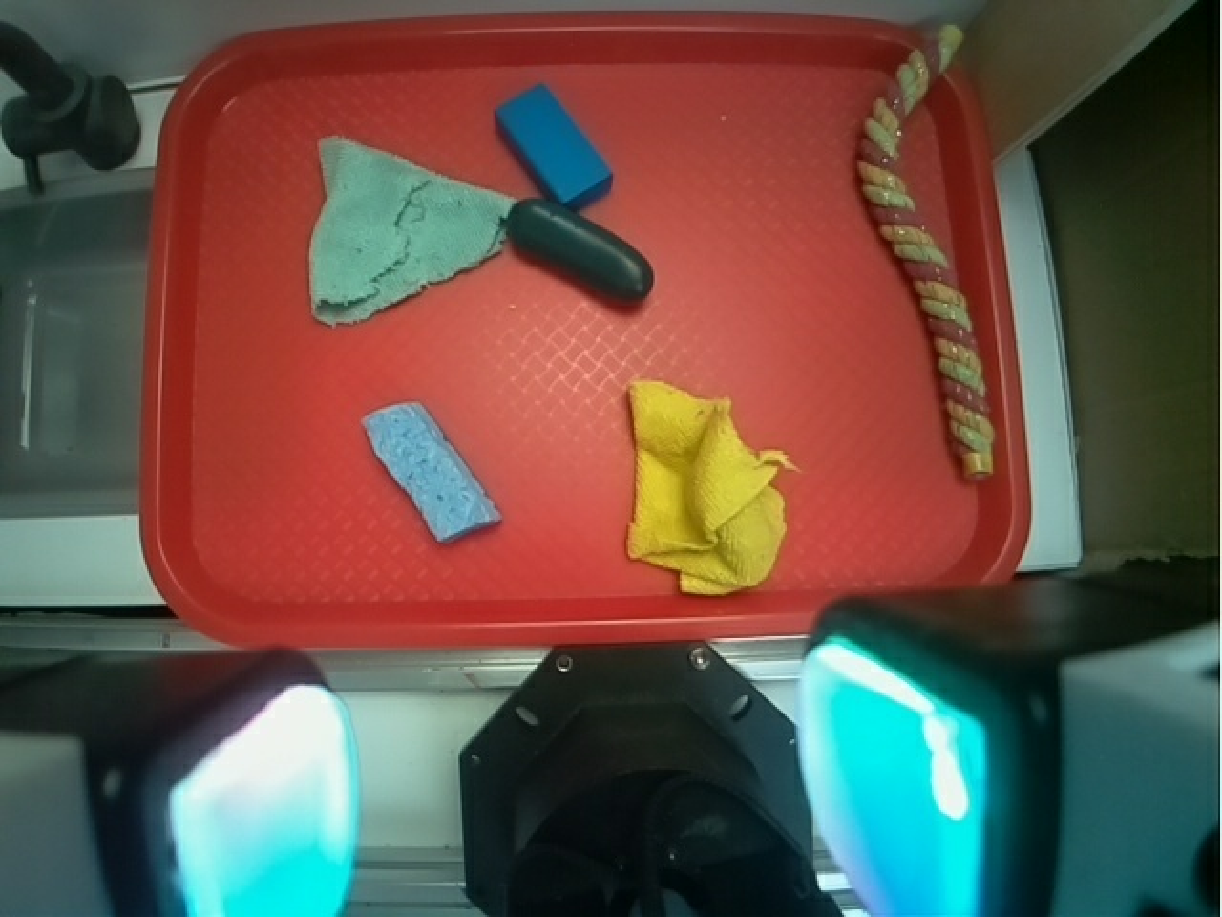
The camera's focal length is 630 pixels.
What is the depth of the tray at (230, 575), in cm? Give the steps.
Actual size ≈ 41.5 cm
Opposite edges: (145, 339), (1010, 320)
Size in the image = √((1010 − 145)² + (339 − 320)²) = 865 px
Depth = focal length × actual size ÷ size in the image = 630 × 41.5 ÷ 865 = 30.2 cm
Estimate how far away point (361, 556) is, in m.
0.293
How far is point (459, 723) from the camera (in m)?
0.289
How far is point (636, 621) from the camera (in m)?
0.280
